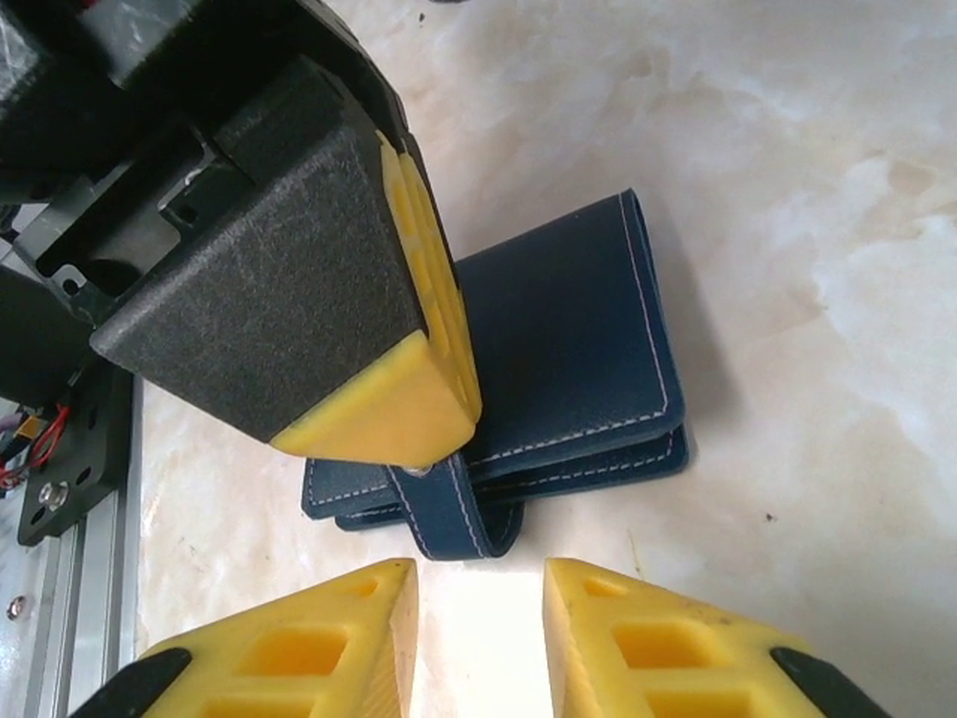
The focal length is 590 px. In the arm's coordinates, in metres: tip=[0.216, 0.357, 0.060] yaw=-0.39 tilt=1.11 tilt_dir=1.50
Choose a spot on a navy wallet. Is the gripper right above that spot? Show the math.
Navy wallet: at (576, 337)
Going straight down, the gripper lands at: (601, 626)
Gap right in the picture: about 0.010 m (as if seen from straight overhead; perspective puts the point's pixel left of the landing spot)
Gap up in the picture: about 0.060 m
Picture right, in the arm's axes = (cos(yaw), sin(yaw)) = (cos(-0.39), sin(-0.39)) = (0.925, -0.380)
Picture up, in the arm's axes = (-sin(yaw), cos(yaw)) = (0.380, 0.925)
Move = gap right * picture right + gap up * picture up = 0.010 * (0.925, -0.380) + 0.060 * (0.380, 0.925) = (0.032, 0.052) m
Goal = tip + move = (0.216, 0.357) + (0.032, 0.052) = (0.248, 0.409) m
Distance to move = sqrt(0.032^2 + 0.052^2) = 0.061 m
Lined up (within 0.02 m)? 0.061 >= 0.02, so no
